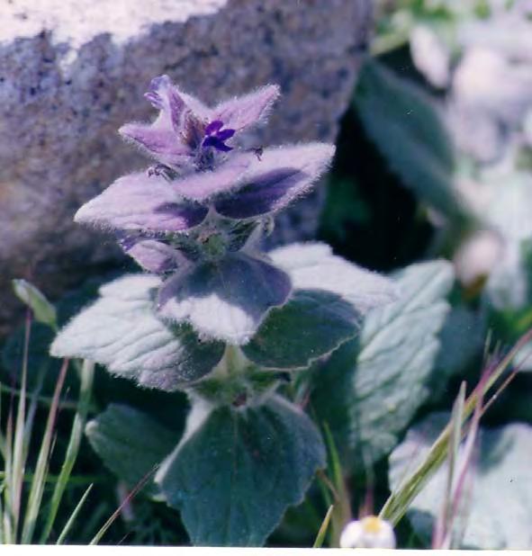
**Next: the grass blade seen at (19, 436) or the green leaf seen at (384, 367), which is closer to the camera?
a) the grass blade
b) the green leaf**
a

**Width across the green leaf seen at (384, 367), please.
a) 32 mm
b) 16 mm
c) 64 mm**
a

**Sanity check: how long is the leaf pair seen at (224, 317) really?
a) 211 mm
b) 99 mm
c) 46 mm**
b

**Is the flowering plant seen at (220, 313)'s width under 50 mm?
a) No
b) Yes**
a

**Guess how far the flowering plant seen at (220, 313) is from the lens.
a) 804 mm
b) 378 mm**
b

